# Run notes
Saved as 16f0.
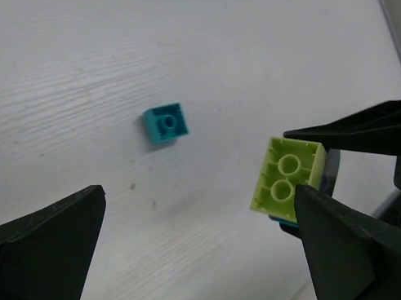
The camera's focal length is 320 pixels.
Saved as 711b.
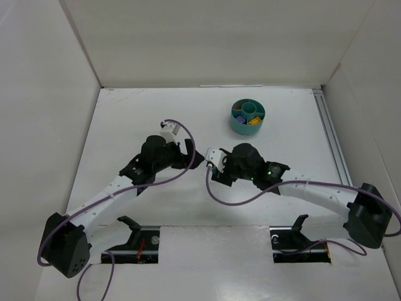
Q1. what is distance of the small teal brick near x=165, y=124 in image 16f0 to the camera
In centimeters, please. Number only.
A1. 30.4

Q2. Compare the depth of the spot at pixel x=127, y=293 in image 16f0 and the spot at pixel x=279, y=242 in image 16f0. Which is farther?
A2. spot at pixel x=279, y=242 in image 16f0

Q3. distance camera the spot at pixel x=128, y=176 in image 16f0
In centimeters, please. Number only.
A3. 29.0

